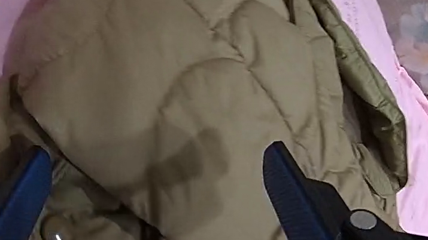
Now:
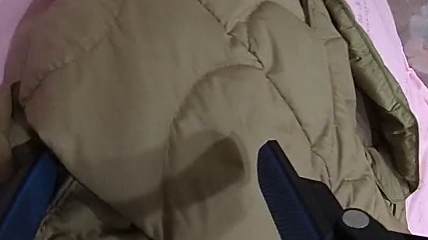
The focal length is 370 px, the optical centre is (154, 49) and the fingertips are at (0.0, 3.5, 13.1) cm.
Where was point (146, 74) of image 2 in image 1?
[133, 65]
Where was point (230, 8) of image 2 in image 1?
[213, 6]
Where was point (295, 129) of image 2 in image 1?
[276, 119]
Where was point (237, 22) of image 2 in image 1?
[220, 19]
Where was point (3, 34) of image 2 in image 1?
[2, 31]
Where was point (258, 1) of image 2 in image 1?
out of view
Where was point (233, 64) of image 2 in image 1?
[215, 57]
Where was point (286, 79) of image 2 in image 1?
[267, 72]
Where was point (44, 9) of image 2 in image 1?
[40, 7]
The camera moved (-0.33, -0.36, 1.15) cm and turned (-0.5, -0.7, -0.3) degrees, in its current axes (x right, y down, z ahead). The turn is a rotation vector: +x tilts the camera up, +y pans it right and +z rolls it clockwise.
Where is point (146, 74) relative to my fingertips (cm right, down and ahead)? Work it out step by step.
Same point in image 1: (133, 65)
Lens distortion: small
Without the rotation = (133, 65) rotated by (0.5, 0.7, 0.3) degrees = (137, 62)
Shift in y = 62 - 74 = -12 px
Pixels from centre = 62 - 49 = 13 px
Depth = (focal length * move down - pixels from centre * move ahead) / shift = (370 * (-0.36) - 13 * 1.15) / (-12) = (-133.2 - 14.95) / (-12) = -148.15 / (-12) = 12.3 cm
Right of the camera = (x - centre x) * depth / focal length = (146 - 154) * 12.3 / 370 = -0.3 cm
Down from the camera = (y - centre y) * depth / focal length = (74 - 49) * 12.3 / 370 = 0.8 cm
Offset = (right, down, depth) - fingertips = (-0.3, 0.8, 12.3) - (0.0, 3.5, 13.1) = (-0.3, -2.7, -0.8) cm
Between the fingers? no
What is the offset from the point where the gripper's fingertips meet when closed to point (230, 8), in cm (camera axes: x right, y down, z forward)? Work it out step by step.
Same point in image 1: (213, 6)
Lens distortion: too large to triangulate
Depth: about 14.9 cm
Right of the camera = (x - centre x) * depth / focal length = (230 - 154) * 14.9 / 370 = 3.1 cm
Down from the camera = (y - centre y) * depth / focal length = (8 - 49) * 14.9 / 370 = -1.7 cm
Offset = (right, down, depth) - fingertips = (3.1, -1.7, 14.9) - (0.0, 3.5, 13.1) = (3.1, -5.2, 1.8) cm
Between the fingers? no
